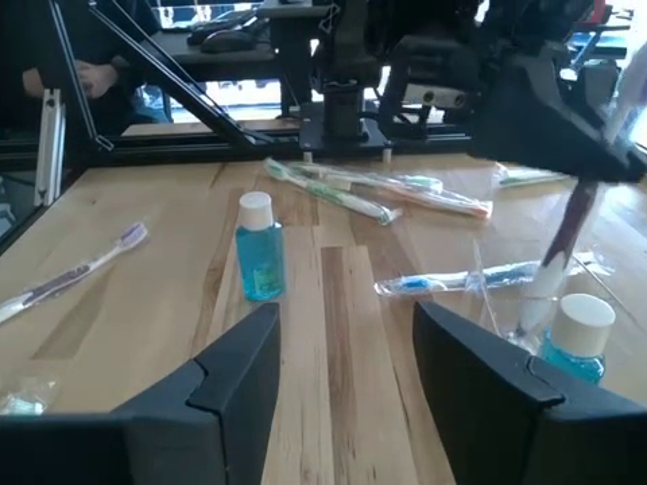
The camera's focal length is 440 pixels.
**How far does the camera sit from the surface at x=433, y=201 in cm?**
46.8 cm

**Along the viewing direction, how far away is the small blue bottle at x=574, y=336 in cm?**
19.4 cm

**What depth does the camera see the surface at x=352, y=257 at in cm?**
39.5 cm

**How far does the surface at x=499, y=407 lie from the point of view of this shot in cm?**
6.8 cm

